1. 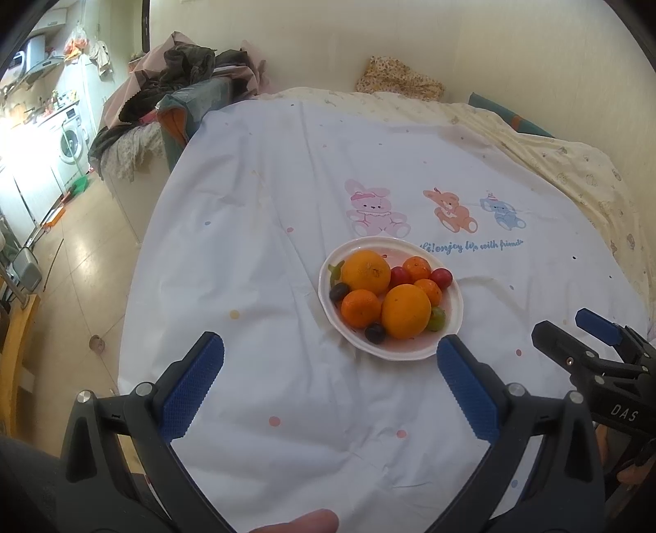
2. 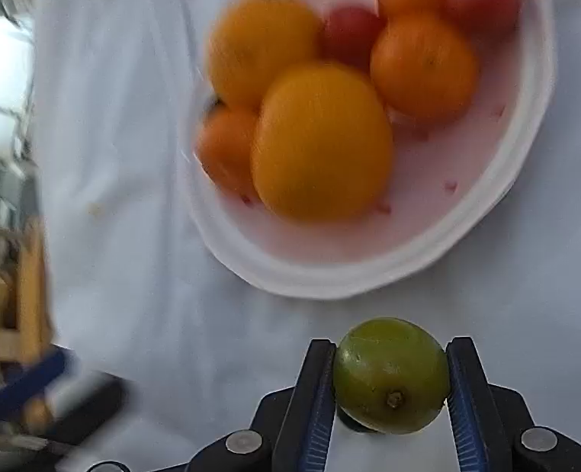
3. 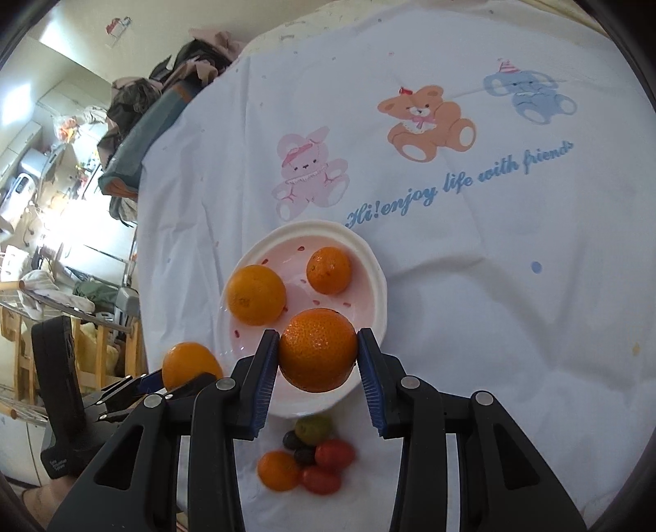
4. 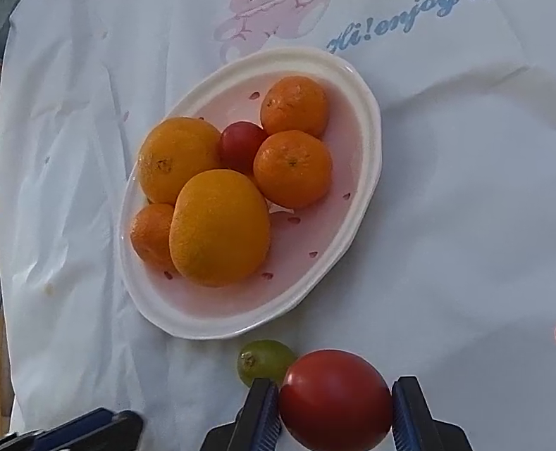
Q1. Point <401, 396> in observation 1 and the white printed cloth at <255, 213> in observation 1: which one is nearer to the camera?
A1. Point <401, 396> in observation 1.

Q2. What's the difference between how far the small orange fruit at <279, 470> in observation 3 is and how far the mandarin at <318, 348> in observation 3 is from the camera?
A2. Around 0.074 meters.

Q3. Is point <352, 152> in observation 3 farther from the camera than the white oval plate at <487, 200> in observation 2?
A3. Yes.

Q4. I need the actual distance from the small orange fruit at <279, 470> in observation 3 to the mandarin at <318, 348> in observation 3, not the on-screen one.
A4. Around 0.170 meters.

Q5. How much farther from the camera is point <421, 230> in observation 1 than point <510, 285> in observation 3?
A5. 0.273 meters.

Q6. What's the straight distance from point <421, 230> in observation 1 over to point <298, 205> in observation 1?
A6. Around 0.223 meters.

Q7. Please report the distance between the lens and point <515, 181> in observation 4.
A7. Around 0.180 meters.

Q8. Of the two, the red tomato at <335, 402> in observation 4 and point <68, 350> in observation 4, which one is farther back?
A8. Point <68, 350> in observation 4.

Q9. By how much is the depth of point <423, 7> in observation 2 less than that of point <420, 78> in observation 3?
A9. 0.082 meters.

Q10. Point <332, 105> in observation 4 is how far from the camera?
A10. Around 0.255 meters.

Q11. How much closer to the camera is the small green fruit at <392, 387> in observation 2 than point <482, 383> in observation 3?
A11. 0.042 meters.

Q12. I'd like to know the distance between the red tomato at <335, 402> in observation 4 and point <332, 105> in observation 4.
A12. Around 0.191 meters.

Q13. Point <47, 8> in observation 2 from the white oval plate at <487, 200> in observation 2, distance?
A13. Around 0.481 meters.

